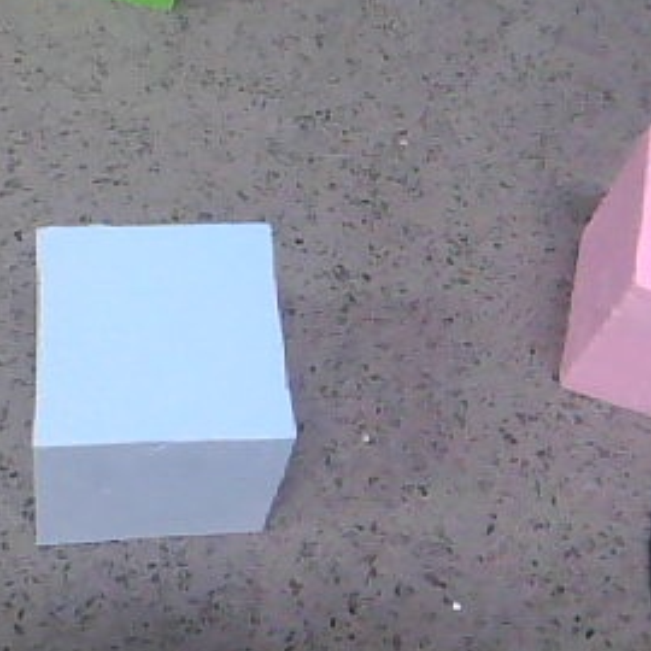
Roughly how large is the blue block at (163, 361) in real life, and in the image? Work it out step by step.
Real span ≈ 8.0 cm
Endpoints: (161, 228), (166, 534)
Span in the image = √((166 − 161)² + (534 − 228)²) = 306 px
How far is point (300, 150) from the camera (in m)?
0.400
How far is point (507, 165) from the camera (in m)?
0.407
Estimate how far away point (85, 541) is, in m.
0.311
